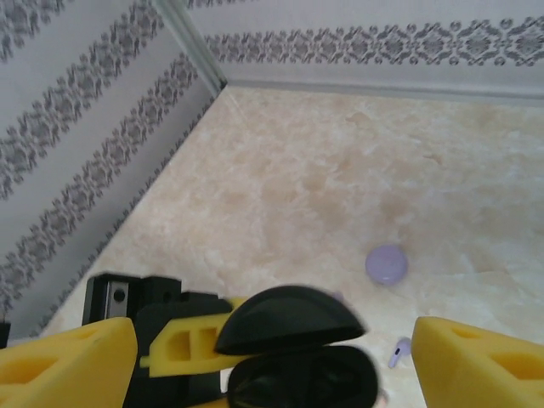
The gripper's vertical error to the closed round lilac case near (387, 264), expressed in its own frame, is 0.166 metres down.
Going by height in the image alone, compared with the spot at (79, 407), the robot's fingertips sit higher.
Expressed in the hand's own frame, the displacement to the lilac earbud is 0.140 metres right, 0.222 metres down and 0.186 metres forward.
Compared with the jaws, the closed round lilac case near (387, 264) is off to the right.
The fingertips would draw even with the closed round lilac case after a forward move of 0.265 metres.
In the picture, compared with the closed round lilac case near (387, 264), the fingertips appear lower.
